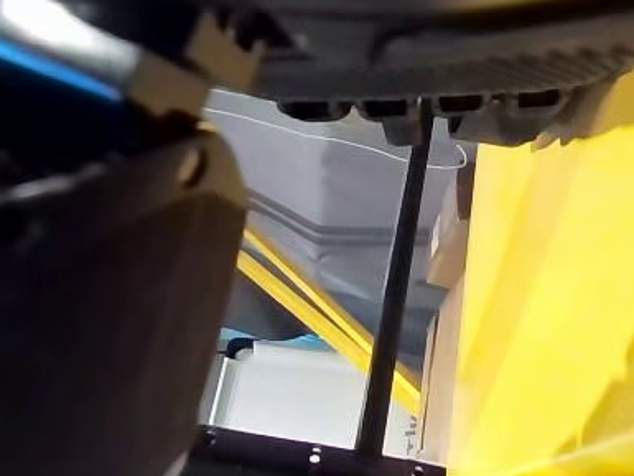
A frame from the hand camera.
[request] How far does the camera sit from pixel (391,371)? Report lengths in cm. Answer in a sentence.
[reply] The estimated depth of pixel (391,371) from the camera is 39.8 cm.
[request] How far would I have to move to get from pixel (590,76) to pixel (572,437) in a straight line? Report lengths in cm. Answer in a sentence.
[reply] The direct distance between pixel (590,76) and pixel (572,437) works out to 10.9 cm.
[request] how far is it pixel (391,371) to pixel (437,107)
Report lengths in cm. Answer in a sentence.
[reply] A straight line from pixel (391,371) to pixel (437,107) would be 32.9 cm long.
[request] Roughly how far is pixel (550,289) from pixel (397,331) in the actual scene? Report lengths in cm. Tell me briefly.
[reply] Straight-line distance, pixel (550,289) to pixel (397,331): 25.5 cm.
